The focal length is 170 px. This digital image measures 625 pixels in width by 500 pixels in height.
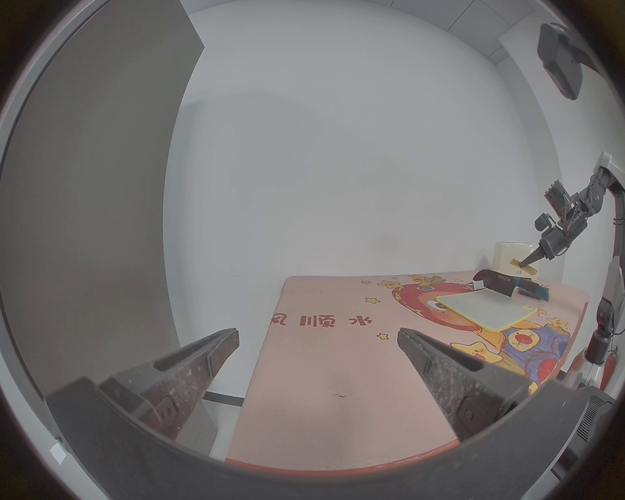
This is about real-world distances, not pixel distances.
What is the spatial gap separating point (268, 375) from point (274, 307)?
18.78 inches

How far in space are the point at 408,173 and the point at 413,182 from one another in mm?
42

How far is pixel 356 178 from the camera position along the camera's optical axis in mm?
611

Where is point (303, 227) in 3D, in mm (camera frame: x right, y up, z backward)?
(-32, 79, -616)

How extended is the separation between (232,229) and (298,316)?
1.447ft

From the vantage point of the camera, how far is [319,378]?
172mm

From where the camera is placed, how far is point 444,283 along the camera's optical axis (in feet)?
1.68

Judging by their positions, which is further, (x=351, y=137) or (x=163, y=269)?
(x=351, y=137)

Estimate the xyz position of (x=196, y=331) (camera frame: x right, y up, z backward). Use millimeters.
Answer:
(-520, -371, -629)

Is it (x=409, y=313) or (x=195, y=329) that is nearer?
(x=409, y=313)

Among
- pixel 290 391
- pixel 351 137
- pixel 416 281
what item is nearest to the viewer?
pixel 290 391

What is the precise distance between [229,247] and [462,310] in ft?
2.44

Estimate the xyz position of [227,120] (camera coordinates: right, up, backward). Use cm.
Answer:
(-35.4, 53.7, -55.5)

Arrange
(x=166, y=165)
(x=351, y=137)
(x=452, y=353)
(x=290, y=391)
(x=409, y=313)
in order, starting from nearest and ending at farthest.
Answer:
1. (x=452, y=353)
2. (x=290, y=391)
3. (x=409, y=313)
4. (x=166, y=165)
5. (x=351, y=137)

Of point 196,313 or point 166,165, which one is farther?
point 196,313

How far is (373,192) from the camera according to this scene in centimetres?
61.9

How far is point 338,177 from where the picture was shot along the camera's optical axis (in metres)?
0.61

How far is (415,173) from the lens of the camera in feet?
2.03

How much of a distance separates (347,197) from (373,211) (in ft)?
0.38

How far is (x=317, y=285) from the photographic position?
523mm

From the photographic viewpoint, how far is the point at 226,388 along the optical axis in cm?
65.6

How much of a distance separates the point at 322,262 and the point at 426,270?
467 millimetres

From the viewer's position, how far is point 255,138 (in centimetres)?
57.4
